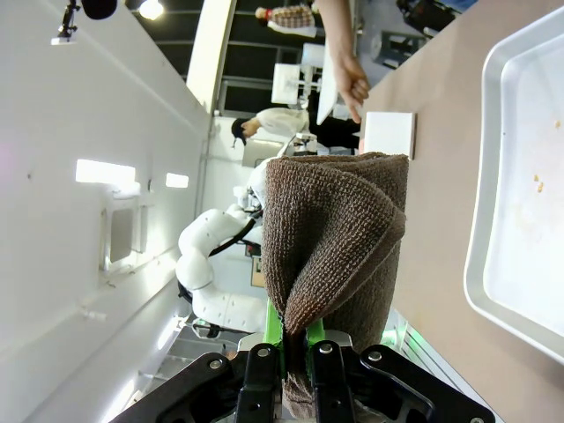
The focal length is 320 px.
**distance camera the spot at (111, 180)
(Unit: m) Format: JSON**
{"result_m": 2.62}

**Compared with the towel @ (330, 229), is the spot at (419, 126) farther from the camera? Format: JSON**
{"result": true}

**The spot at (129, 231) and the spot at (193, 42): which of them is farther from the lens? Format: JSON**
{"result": "spot at (193, 42)"}

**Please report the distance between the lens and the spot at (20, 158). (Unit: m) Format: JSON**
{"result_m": 1.44}

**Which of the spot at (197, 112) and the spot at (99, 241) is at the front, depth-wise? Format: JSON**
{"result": "spot at (99, 241)"}

